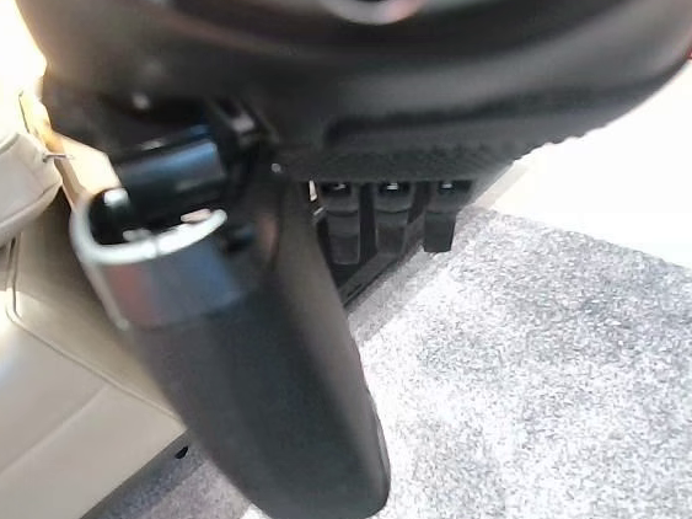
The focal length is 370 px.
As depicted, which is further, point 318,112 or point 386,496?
point 386,496

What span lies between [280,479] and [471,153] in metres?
0.08

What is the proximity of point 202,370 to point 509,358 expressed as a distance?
1.618 feet

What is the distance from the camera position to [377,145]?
0.06m

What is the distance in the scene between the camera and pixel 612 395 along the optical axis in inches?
16.15

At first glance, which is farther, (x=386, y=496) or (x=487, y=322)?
(x=487, y=322)

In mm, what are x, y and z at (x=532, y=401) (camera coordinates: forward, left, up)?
(434, -226, -172)

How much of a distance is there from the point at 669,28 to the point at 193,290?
7.6 cm

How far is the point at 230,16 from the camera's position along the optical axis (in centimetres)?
4.8

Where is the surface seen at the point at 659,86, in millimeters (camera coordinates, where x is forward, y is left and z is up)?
(57, -48, 27)

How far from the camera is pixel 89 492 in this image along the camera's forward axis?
46.0cm

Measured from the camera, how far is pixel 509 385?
0.46 meters

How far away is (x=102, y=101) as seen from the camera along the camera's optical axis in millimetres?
59

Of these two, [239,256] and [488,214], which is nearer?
[239,256]

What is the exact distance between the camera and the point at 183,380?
0.07m

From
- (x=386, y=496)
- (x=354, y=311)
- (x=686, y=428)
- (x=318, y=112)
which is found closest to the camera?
(x=318, y=112)

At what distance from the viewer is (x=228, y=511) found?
0.47 m

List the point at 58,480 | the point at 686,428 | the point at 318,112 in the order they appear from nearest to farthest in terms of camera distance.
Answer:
1. the point at 318,112
2. the point at 686,428
3. the point at 58,480

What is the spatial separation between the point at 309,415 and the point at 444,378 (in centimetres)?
45.8

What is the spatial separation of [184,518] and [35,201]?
17.00 inches

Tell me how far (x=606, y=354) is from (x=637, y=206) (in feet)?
0.90

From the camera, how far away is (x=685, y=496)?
1.080 feet

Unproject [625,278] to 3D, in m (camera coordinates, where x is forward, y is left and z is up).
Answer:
(0.499, -0.381, -0.026)
